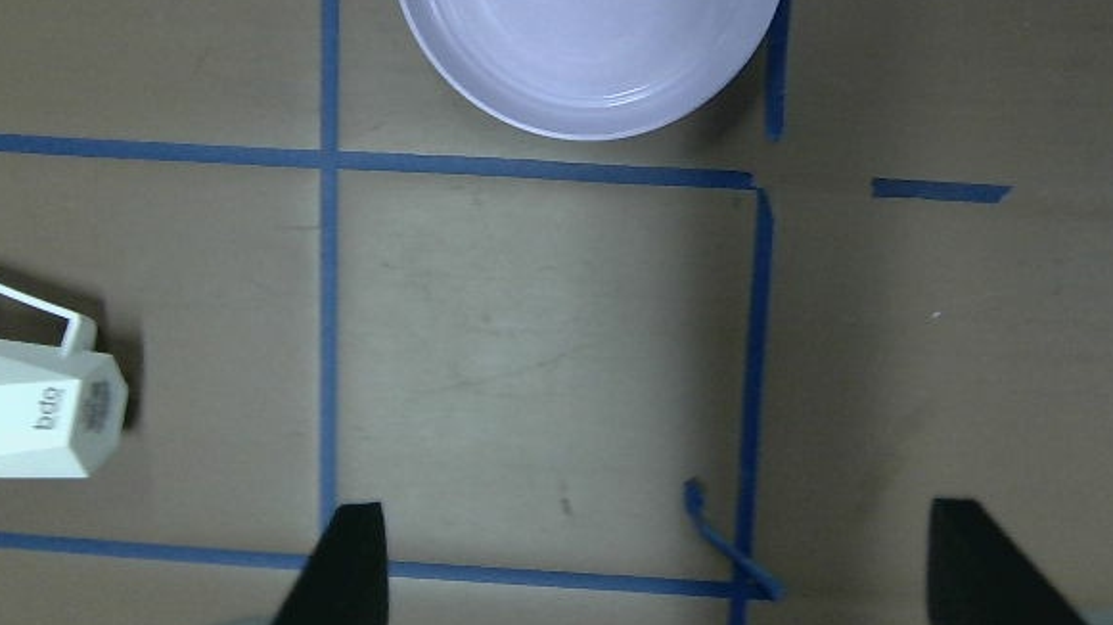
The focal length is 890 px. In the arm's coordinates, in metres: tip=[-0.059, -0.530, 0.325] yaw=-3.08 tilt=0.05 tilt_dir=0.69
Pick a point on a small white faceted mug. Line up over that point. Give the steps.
Small white faceted mug: at (48, 403)
Where the gripper would land: (638, 216)
Error right in the image ≈ -0.302 m
Error up in the image ≈ -0.086 m
Image right, in the arm's axes = (cos(yaw), sin(yaw)) = (cos(-3.08), sin(-3.08)) = (-0.998, -0.062)
Image up, in the arm's axes = (-sin(yaw), cos(yaw)) = (0.062, -0.998)
Move = error right · image right + error up · image up = -0.302 · (-0.998, -0.062) + (-0.086) · (0.062, -0.998) = (0.296, 0.105) m
Goal = tip + move = (-0.059, -0.530) + (0.296, 0.105) = (0.237, -0.425) m
Distance to move = √(0.296² + 0.105²) = 0.314 m
Lined up already (within 0.02 m)? 0.314 ≥ 0.02, so no
